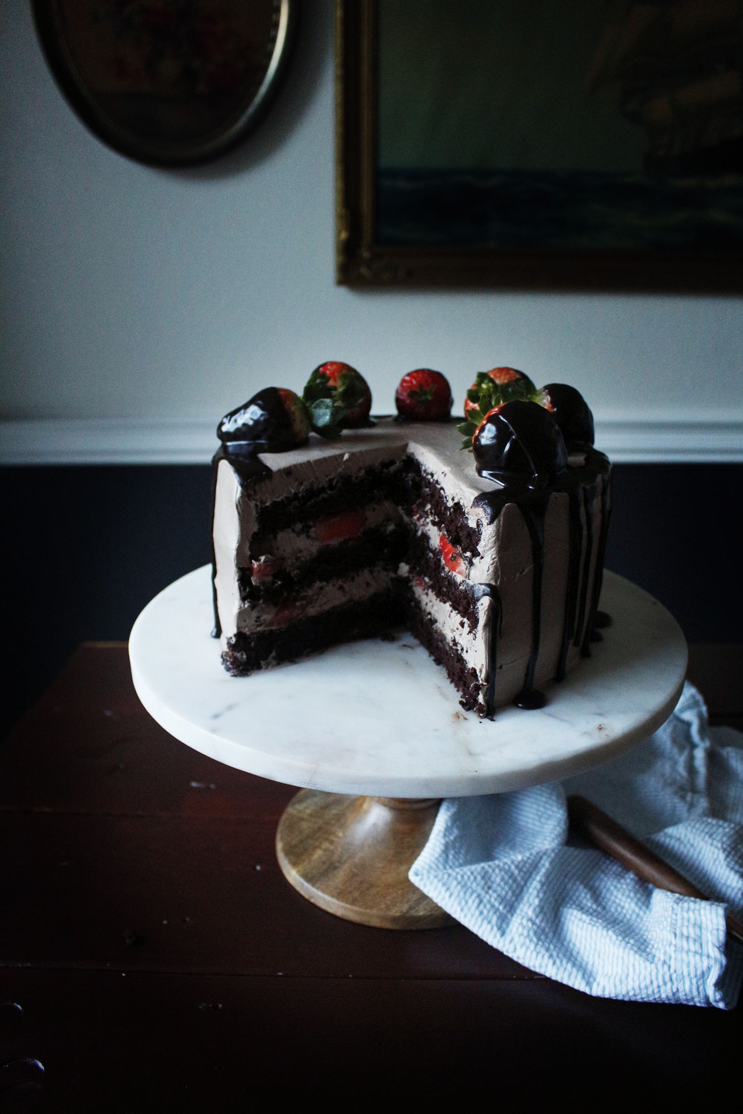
Do you know how wide the chocolate dipped strawberry at (266, 424) is? Round it. Spell it out.
Answer: Three centimetres.
Calculate the distance from the chocolate dipped strawberry at (266, 424) to the white marble cake stand at (392, 735). Round it. Spell it out.
Answer: Sixteen centimetres.
How long do you think the chocolate dipped strawberry at (266, 424) is? Round it. Spell it out.
Answer: Four centimetres.
Give the depth of the white marble cake stand relative to the camera. Round it. Spell it out.
Answer: Forty-nine centimetres.
